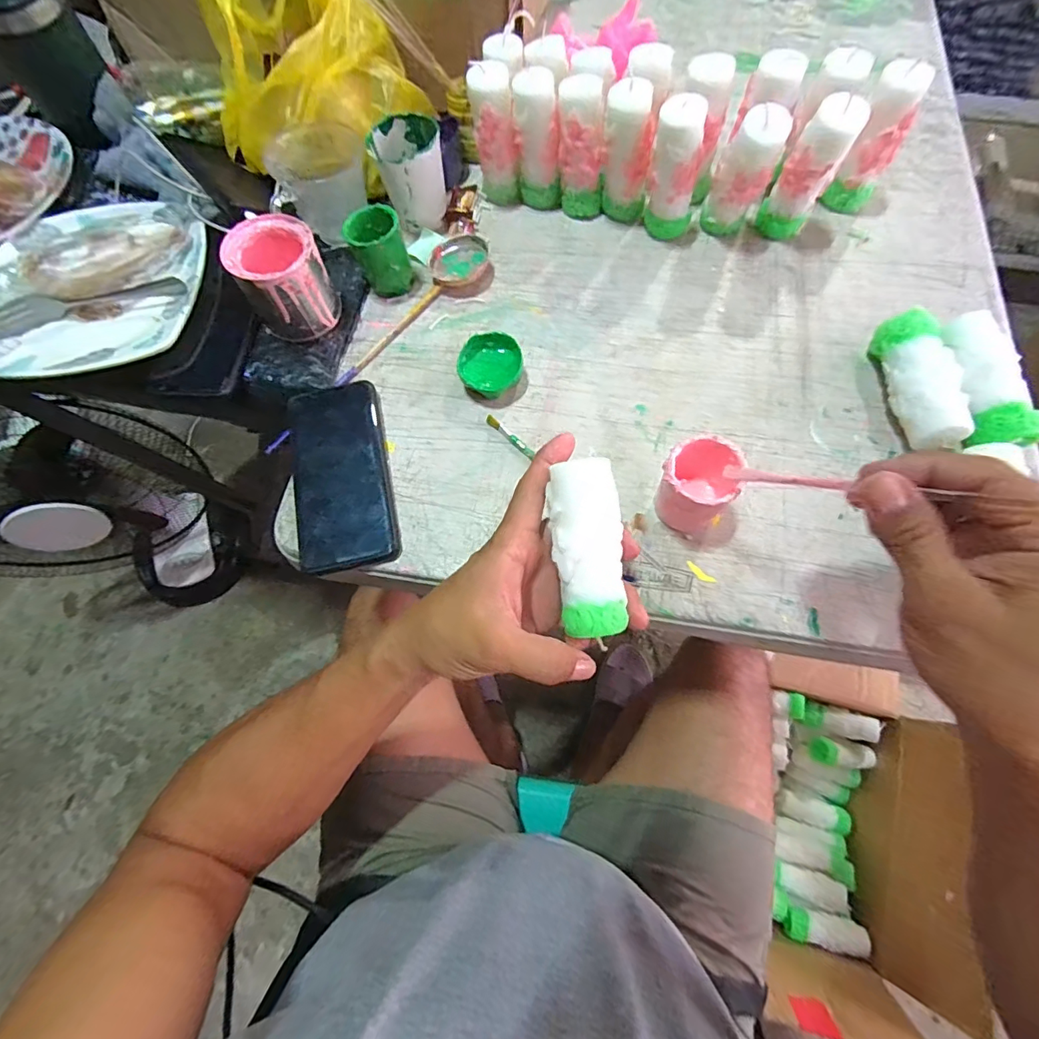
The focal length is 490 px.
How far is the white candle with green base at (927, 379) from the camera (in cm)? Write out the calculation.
Edge pixels: (900, 313), (954, 451)
Actual size ≈ 11.5 cm
Size in the image = √((954 − 900)² + (451 − 313)²) = 148 px
Distance = focal length × actual size / size in the image = 490 × 11.5 / 148 = 38.1 cm
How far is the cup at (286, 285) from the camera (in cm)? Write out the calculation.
Edge pixels: (244, 218), (327, 333)
Actual size ≈ 12.6 cm
Size in the image = √((327 − 244)² + (333 − 218)²) = 142 px
Distance = focal length × actual size / size in the image = 490 × 12.6 / 142 = 43.5 cm
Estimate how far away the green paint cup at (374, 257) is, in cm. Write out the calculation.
Edge pixels: (363, 207), (396, 297)
Actual size ≈ 8.9 cm
Size in the image = √((396 − 363)² + (297 − 207)²) = 96 px
Distance = focal length × actual size / size in the image = 490 × 8.9 / 96 = 45.4 cm
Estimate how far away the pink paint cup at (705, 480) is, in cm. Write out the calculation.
Edge pixels: (732, 444), (662, 522)
Actual size ≈ 7.5 cm
Size in the image = √((732 − 662)² + (522 − 444)²) = 105 px
Distance = focal length × actual size / size in the image = 490 × 7.5 / 105 = 35.0 cm
